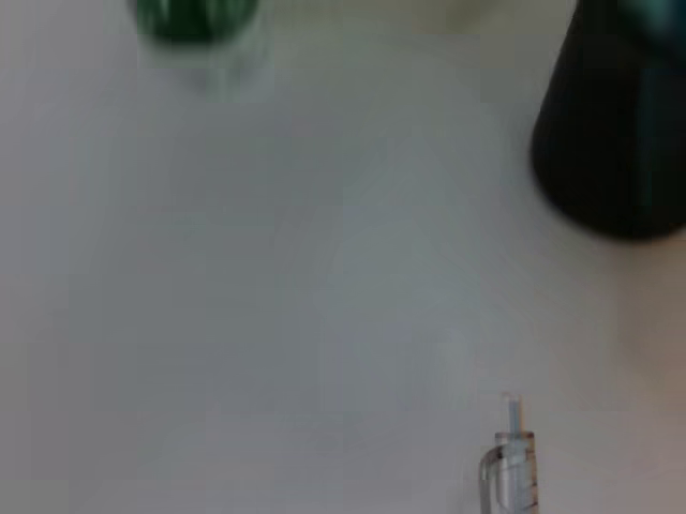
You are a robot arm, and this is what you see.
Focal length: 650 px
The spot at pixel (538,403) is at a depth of 24.0 cm.
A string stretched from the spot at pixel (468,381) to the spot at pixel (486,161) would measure 9.4 cm.
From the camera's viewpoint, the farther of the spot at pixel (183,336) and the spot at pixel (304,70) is the spot at pixel (304,70).
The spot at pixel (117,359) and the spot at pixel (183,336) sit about 2.6 cm from each other.
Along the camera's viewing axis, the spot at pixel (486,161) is 27.6 cm out.
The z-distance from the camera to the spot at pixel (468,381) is 24.4 cm.
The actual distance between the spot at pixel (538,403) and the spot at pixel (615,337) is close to 4.0 cm.
